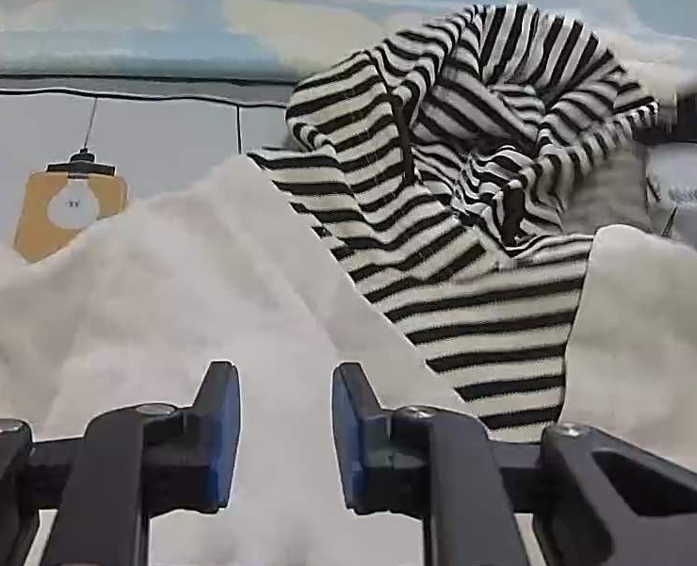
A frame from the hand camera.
distance the spot at (126,559) to the spot at (631,411) (cm)	31.8
nearest pick (the spot at (521,265), the spot at (520,33))	spot at (521,265)
camera range to the spot at (625,187) (cm)	47.4
measured depth of the spot at (631,411) (cm)	33.5
the spot at (126,559) depth from viewpoint (cm)	6.6
the spot at (313,226) depth value (cm)	38.0
